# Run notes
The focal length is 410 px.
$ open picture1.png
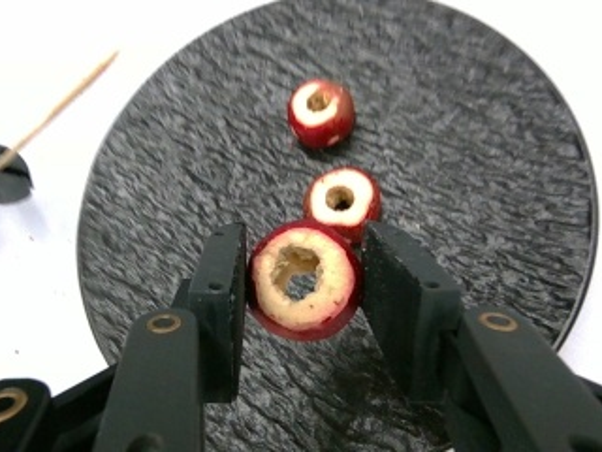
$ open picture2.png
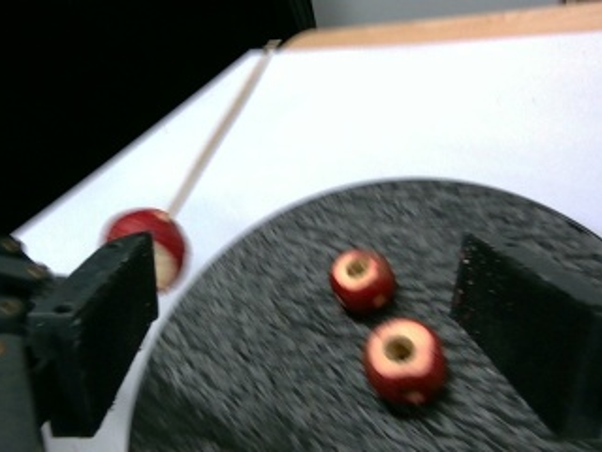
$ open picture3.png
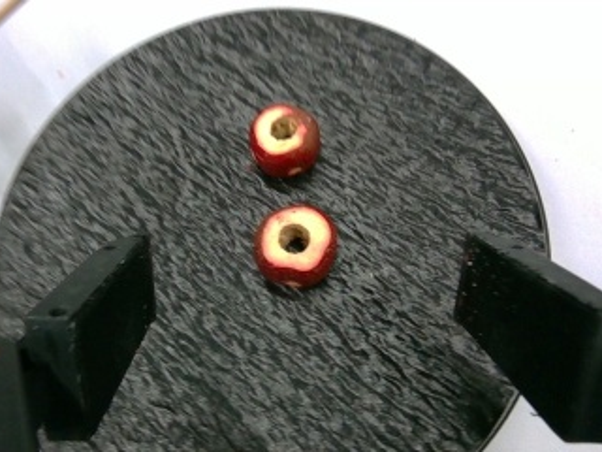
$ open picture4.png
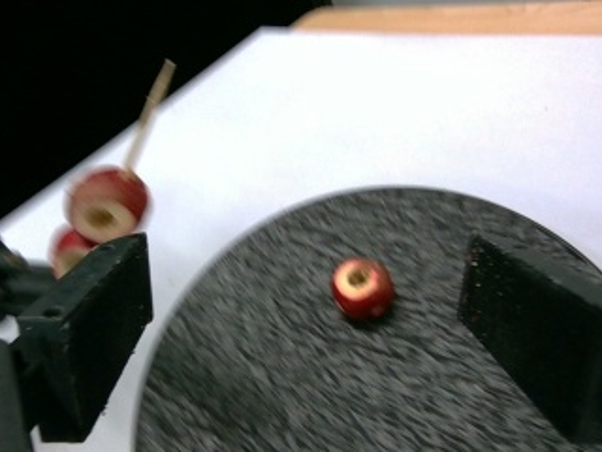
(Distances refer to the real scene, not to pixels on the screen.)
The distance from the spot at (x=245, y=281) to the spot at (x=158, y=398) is 0.075 metres.
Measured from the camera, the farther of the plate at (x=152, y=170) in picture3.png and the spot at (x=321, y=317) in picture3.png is the plate at (x=152, y=170) in picture3.png.
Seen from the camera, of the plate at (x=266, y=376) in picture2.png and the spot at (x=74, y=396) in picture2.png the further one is the plate at (x=266, y=376) in picture2.png.
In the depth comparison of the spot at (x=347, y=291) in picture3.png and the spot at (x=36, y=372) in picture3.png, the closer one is the spot at (x=36, y=372) in picture3.png.
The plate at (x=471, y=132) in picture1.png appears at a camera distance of 0.169 metres.
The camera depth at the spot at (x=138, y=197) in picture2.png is 0.391 metres.
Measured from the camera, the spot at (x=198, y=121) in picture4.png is 0.441 metres away.
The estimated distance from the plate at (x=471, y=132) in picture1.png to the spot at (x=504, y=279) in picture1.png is 0.060 metres.
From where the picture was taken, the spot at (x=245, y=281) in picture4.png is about 0.232 metres away.
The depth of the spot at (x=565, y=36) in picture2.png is 0.313 metres.
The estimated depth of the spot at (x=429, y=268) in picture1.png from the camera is 0.078 metres.
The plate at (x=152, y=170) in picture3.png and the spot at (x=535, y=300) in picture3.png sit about 0.150 metres from each other.
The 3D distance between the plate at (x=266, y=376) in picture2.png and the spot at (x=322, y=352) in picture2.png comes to 0.028 metres.
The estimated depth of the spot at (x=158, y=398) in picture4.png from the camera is 0.193 metres.
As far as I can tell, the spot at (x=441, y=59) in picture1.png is 0.180 metres from the camera.
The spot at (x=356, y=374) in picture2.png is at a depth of 0.174 metres.
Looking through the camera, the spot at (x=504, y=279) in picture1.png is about 0.147 metres away.
